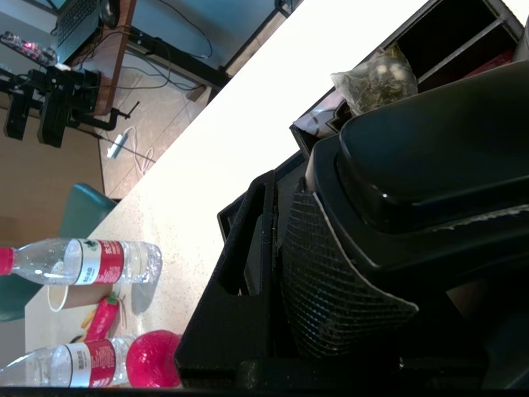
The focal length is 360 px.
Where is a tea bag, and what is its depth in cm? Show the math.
Pixel: (374, 82)
Edge pixels: (343, 97), (411, 67)
Size in the image = √((411 - 343)² + (97 - 67)²) = 74 px
Actual size ≈ 4.8 cm
Distance = focal length · actual size / size in the image = 360 · 4.8 / 74 = 23.4 cm
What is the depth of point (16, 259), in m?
0.44
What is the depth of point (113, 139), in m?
2.75
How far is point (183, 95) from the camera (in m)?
2.18
